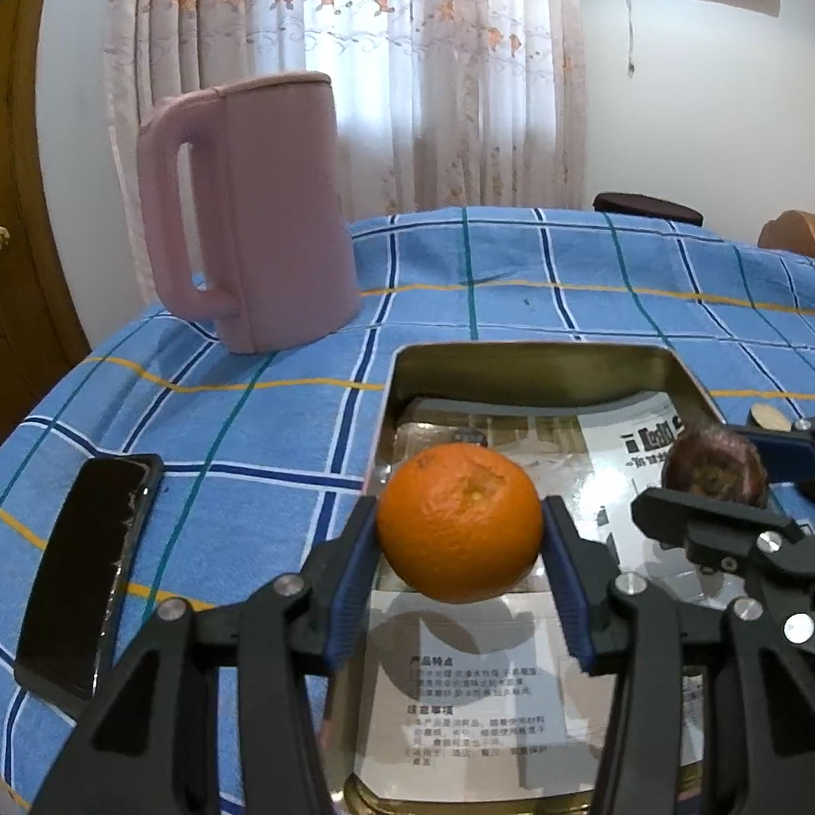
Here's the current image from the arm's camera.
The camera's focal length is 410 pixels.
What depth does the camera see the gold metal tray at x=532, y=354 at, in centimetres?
Looks like 20.8 cm.
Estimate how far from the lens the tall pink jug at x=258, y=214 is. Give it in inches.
I'd say 9.6 in.
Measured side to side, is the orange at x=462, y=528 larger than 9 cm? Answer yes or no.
no
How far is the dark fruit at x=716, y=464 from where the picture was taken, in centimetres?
About 11.2 cm.
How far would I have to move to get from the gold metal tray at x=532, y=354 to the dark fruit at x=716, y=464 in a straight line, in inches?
It comes to 4.5 in.
